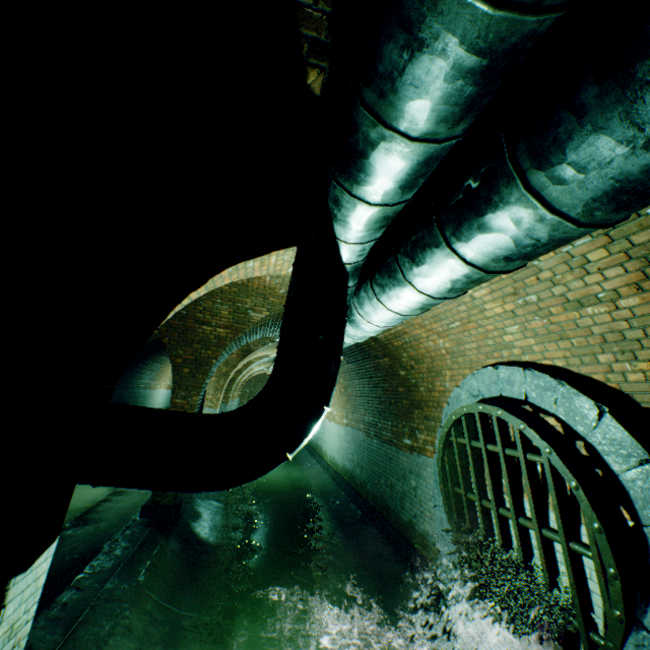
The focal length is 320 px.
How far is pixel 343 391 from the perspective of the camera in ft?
39.1

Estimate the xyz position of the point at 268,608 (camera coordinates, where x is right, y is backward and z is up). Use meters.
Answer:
(-0.84, -4.85, -4.24)

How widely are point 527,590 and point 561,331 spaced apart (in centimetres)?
277

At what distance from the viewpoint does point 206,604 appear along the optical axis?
4516 mm

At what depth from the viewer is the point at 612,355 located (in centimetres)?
289

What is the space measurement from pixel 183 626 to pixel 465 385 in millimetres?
4766

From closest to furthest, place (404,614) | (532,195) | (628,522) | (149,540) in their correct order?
(532,195) < (628,522) < (404,614) < (149,540)

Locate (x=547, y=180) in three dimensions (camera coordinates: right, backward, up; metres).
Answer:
(0.77, -1.12, 0.50)

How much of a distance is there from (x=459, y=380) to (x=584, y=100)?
4.66 meters

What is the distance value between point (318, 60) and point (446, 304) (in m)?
3.41

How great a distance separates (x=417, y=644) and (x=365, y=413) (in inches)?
225

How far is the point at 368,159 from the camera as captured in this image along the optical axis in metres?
1.56

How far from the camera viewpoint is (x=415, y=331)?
550cm

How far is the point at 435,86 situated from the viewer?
1146mm

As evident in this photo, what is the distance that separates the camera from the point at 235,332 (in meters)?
6.64

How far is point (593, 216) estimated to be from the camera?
115 cm

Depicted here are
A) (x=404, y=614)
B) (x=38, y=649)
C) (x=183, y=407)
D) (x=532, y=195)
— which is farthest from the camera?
(x=183, y=407)

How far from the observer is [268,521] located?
8148 mm

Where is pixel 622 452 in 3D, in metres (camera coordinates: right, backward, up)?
(2.47, -2.70, -1.06)

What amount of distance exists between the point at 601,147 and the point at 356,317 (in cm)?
235

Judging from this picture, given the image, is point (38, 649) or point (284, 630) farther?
point (284, 630)

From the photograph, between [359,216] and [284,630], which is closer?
[359,216]

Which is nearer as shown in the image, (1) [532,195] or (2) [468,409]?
(1) [532,195]
